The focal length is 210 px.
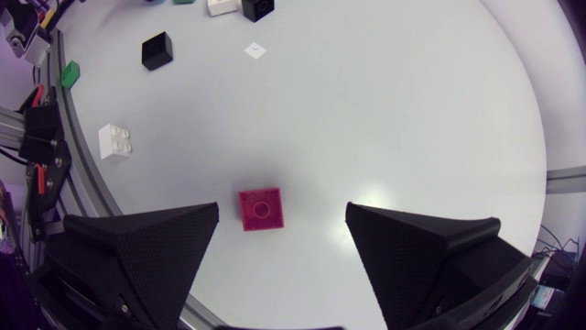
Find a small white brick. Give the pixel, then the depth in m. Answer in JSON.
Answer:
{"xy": [115, 143], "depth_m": 0.152}

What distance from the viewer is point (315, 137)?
0.186 m

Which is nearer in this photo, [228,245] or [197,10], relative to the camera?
[228,245]

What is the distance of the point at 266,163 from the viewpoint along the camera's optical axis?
18.2cm

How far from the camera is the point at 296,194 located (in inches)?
7.06

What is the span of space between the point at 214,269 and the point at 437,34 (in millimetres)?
416

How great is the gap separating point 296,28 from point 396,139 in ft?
0.519

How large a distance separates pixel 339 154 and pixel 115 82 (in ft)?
0.908

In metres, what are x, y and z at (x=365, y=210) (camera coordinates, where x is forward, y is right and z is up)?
(0.084, 0.035, -0.024)

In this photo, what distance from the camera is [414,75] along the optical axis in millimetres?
198

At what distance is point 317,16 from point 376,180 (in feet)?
0.628

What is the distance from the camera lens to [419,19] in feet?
0.695

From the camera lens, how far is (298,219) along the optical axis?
177 millimetres

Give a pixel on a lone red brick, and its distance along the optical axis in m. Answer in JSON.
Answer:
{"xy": [261, 208], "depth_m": 0.162}

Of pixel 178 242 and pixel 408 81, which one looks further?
pixel 408 81

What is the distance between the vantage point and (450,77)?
0.202 meters

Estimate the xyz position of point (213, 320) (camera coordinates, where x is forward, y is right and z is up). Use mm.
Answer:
(154, -73, -170)

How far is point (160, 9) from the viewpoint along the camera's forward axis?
200 mm
